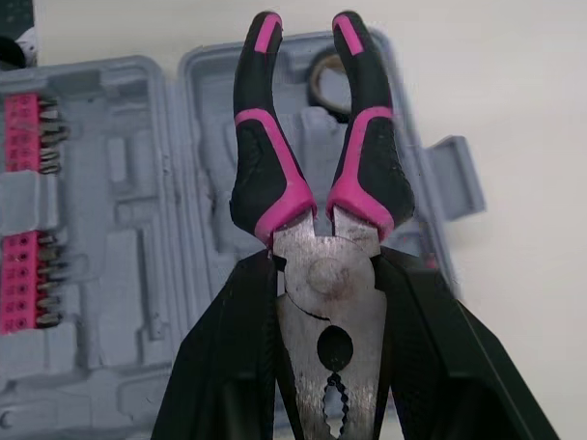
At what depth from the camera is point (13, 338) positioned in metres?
0.17

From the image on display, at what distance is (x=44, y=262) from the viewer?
0.598 ft

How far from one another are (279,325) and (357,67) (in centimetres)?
8.1

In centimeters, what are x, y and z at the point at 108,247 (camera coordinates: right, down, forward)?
(-8.8, 1.3, 18.0)

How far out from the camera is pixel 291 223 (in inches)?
3.55

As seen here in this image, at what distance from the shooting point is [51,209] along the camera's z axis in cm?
18.6

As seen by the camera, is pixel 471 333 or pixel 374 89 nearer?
pixel 471 333

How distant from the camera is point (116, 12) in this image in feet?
0.77

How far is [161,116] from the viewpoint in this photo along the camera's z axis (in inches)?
7.62

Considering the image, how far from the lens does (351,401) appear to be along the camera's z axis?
0.239 feet

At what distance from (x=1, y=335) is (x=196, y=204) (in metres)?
0.10

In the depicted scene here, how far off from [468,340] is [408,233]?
139 millimetres

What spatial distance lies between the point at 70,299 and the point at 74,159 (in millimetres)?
75

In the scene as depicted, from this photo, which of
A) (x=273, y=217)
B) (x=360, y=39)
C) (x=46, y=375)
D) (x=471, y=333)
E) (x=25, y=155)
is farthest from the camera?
(x=25, y=155)

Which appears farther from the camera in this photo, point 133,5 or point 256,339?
point 133,5

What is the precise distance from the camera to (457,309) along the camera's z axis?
2.58 inches

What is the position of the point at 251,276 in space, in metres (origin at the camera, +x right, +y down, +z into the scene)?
(-0.009, 0.012, 0.078)

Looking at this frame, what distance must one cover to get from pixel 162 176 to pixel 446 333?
157 millimetres

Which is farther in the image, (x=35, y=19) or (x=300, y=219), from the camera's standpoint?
(x=35, y=19)

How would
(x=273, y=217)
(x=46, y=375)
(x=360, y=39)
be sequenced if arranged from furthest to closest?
(x=46, y=375) > (x=360, y=39) > (x=273, y=217)

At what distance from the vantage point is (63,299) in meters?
0.18

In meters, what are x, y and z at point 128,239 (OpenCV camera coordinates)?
(-0.079, 0.010, 0.181)

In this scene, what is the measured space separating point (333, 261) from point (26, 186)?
173mm
